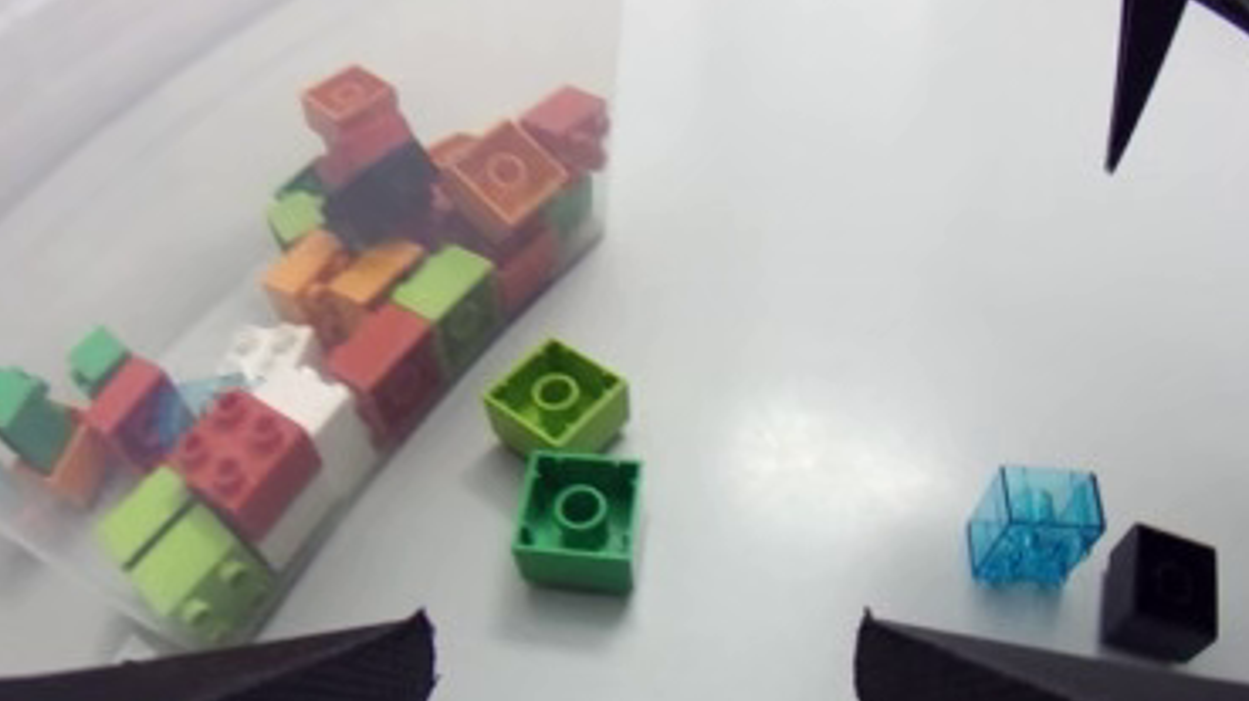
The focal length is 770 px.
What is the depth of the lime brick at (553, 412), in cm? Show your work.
Actual size ≈ 3.7 cm
Endpoints: (514, 452), (600, 366)
Apparent size = √((600 − 514)² + (452 − 366)²) = 122 px
Depth = focal length × actual size ÷ apparent size = 770 × 3.7 ÷ 122 = 23.4 cm
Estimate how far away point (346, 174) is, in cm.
16.5
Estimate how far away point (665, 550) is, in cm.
22.0
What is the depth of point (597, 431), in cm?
23.0
